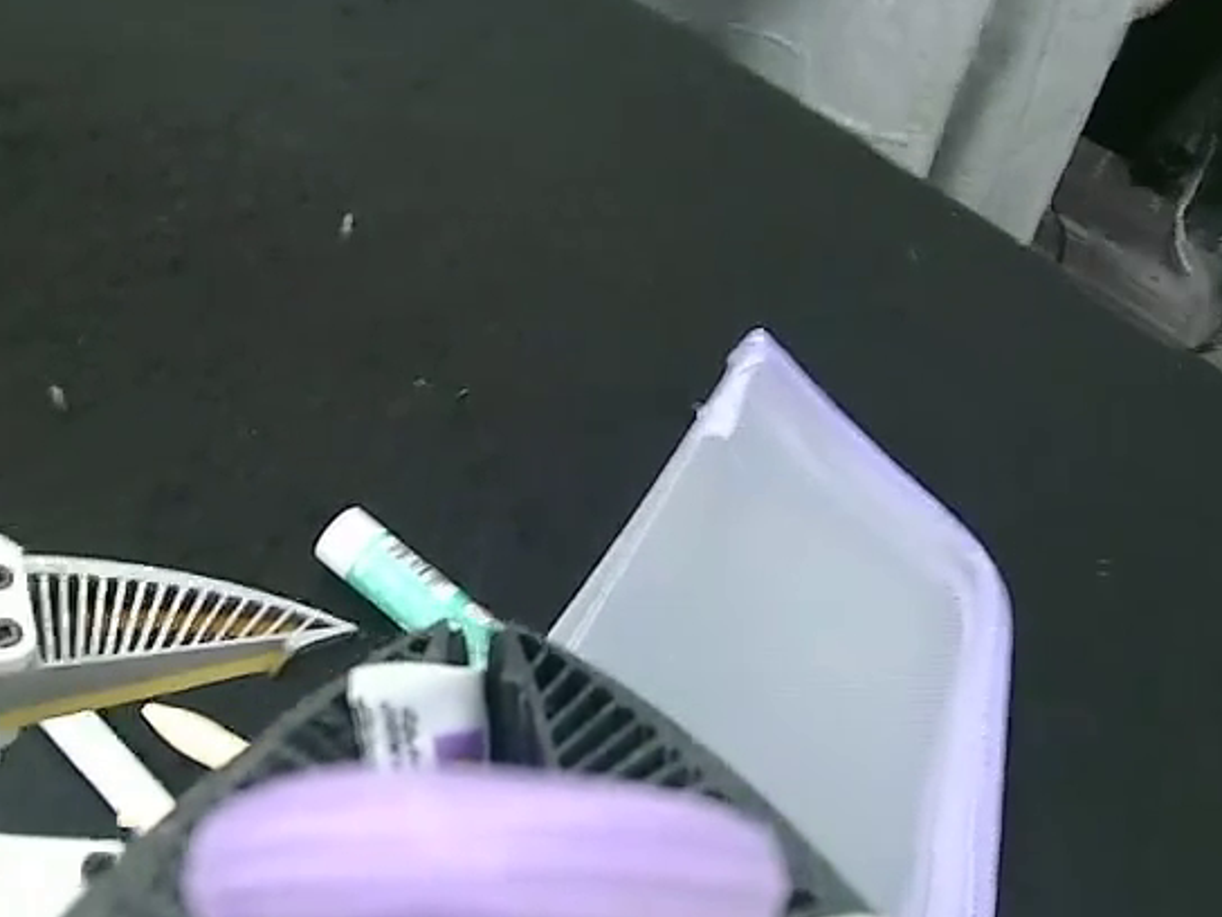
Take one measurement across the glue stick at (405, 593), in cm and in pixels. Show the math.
True size ≈ 2.0 cm
Endpoints: (389, 615), (430, 564)
Size in the image = √((430 - 389)² + (615 - 564)²) = 65 px
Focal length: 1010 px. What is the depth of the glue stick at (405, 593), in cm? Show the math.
Depth = focal length · true size / size in the image = 1010 · 2.0 / 65 = 31.1 cm
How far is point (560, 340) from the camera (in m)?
0.371
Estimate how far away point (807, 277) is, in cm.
39.5
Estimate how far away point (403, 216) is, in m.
0.389
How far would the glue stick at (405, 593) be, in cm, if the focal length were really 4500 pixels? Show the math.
Depth = focal length · true size / size in the image = 4500 · 2.0 / 65 = 138.5 cm
